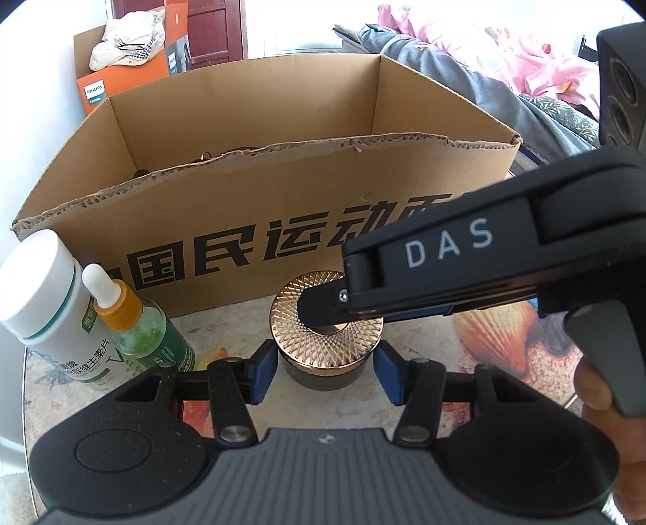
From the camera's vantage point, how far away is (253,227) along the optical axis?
150 mm

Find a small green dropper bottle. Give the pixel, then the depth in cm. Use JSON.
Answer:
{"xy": [141, 327], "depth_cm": 12.0}

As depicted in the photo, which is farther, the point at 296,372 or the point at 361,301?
the point at 296,372

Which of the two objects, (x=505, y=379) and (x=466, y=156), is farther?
(x=466, y=156)

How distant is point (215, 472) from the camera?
1.84 inches

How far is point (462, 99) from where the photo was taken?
0.187 m

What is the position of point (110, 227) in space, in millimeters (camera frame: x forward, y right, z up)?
(116, -102, 23)

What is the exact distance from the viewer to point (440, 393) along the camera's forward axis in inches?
3.09

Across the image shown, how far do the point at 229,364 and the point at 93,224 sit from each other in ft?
0.311

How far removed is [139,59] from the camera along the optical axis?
2.426 feet

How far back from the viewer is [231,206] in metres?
0.134

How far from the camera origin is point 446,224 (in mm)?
60

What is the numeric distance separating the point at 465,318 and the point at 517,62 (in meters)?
0.780

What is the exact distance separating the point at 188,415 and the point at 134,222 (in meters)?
0.114

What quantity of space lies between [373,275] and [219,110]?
11.56 inches

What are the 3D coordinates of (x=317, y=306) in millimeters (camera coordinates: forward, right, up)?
(131, -3, -13)

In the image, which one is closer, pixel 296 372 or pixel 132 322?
pixel 132 322

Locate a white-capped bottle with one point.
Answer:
(45, 291)

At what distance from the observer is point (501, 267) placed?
0.051 meters
